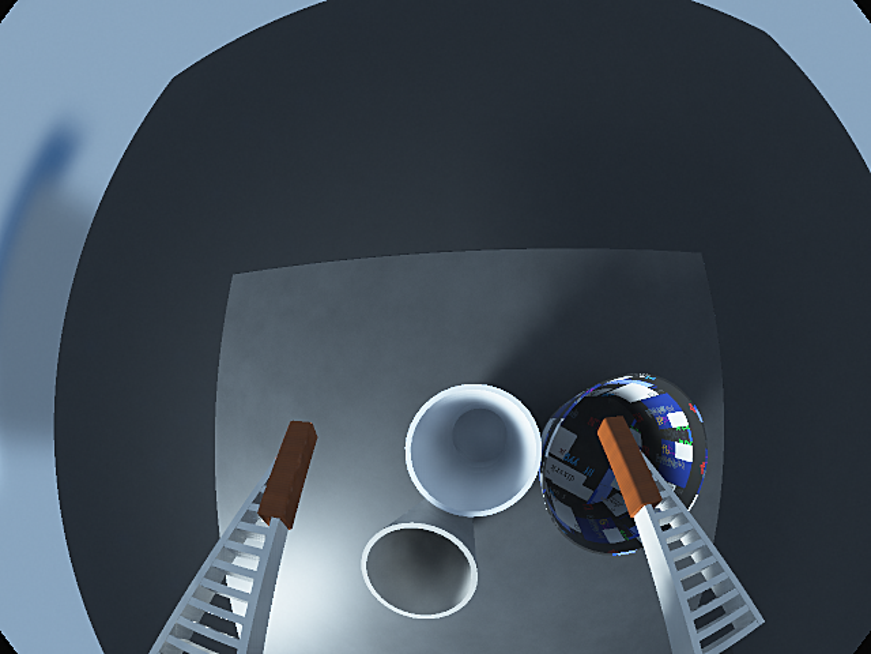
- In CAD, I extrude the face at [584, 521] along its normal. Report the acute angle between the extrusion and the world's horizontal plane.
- 6 degrees
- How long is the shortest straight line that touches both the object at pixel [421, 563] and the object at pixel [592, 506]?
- 0.048 metres
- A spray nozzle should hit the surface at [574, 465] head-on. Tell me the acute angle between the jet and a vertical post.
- 0 degrees
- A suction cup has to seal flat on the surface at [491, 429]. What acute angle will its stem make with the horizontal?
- 90 degrees
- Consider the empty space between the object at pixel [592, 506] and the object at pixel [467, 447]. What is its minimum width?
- 0.005 metres
